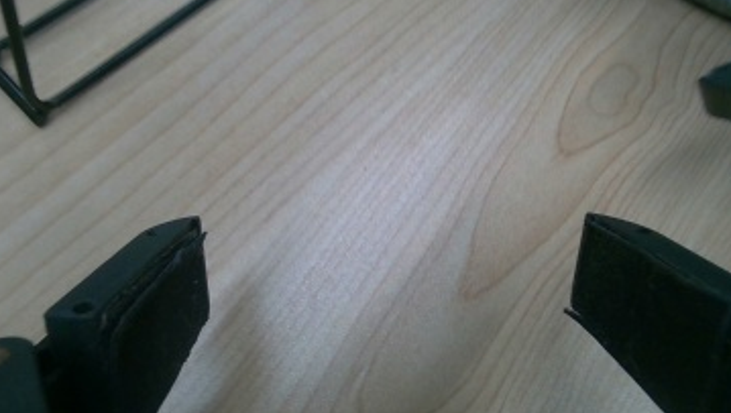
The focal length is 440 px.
How far off is the spot at pixel <444, 310> from whoever took this picture? No need to be exact. Write numbers in words.
Twelve centimetres
What's the z-distance of the spot at pixel <414, 220> from the camera? No need to be exact. Write numbers in words.
Thirteen centimetres
How far from the camera would you say the spot at pixel <499, 245> is? No need to be exact. Write numbers in words.
Thirteen centimetres
